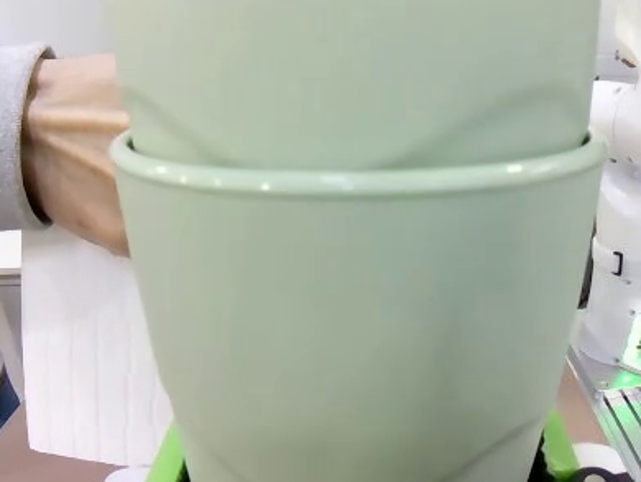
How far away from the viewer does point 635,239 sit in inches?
29.13

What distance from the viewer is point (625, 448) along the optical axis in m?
0.634

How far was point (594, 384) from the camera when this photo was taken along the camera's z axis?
76.7 cm

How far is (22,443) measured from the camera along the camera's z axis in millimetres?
532

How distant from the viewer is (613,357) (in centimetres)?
78.6

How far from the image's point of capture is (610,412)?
70.4cm
